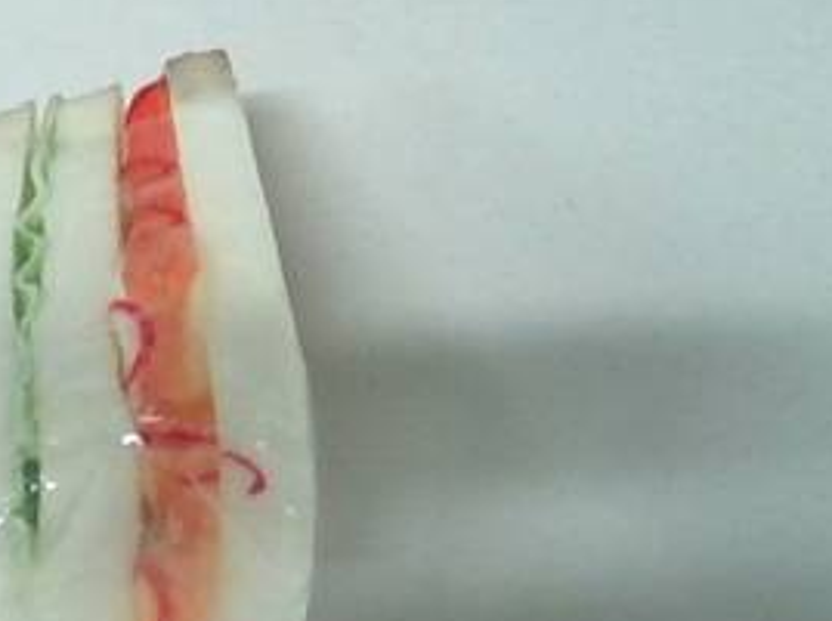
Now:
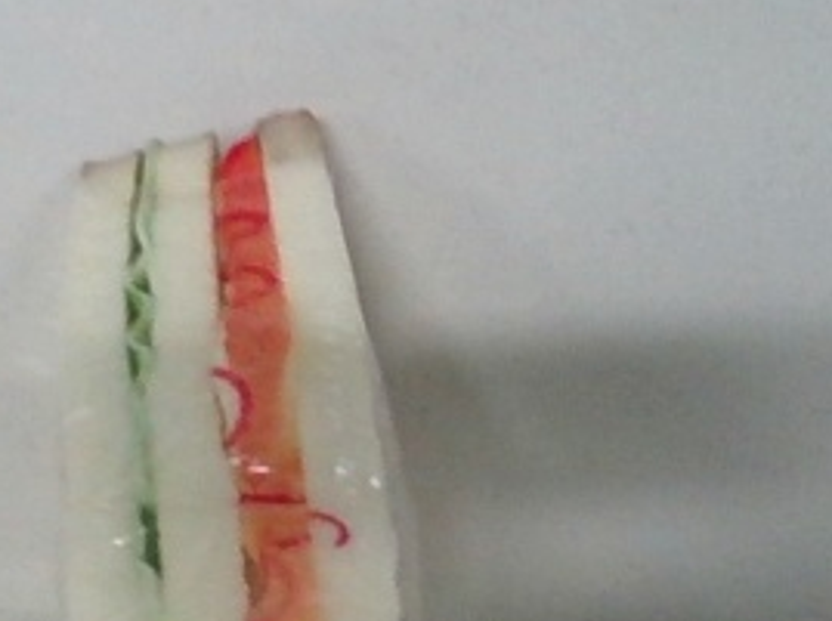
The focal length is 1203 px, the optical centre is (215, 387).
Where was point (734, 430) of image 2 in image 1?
[668, 403]
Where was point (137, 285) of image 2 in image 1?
moved
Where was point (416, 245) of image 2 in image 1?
[363, 220]
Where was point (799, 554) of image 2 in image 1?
[729, 523]
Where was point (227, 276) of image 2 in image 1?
moved
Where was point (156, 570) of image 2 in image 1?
moved
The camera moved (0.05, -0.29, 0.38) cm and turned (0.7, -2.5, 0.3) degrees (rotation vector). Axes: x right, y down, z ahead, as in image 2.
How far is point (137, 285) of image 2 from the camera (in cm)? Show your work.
Match in image 1: it moved, so can't triangulate
Depth by eye ≈ 20.7 cm
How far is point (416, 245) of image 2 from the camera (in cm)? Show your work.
Match in image 1: (363, 220)
Lens distortion: small
Without the rotation = (363, 220) rotated by (-0.7, 2.5, -0.3) degrees = (415, 233)
Shift in y = 233 - 245 = -12 px
Pixels from centre = 233 - 387 = -154 px
Depth = (focal length · move down - pixels from centre · move ahead) / shift = (1203 · (-0.29) - (-154) · 0.38) / (-12) = (-348.87 - (-58.52)) / (-12) = -290.35 / (-12) = 24.2 cm
